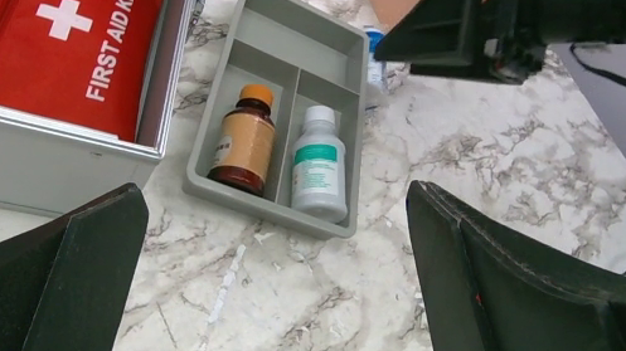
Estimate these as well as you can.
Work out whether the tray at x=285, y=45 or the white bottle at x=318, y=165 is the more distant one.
That would be the tray.

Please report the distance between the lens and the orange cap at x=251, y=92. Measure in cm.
41.5 centimetres from the camera.

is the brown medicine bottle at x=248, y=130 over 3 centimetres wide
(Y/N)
Y

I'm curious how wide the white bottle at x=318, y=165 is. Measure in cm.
My estimate is 4.1 centimetres.

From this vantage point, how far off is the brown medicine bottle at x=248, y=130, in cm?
That's 37.9 centimetres.

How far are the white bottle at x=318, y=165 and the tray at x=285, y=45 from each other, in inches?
My estimate is 6.3 inches.

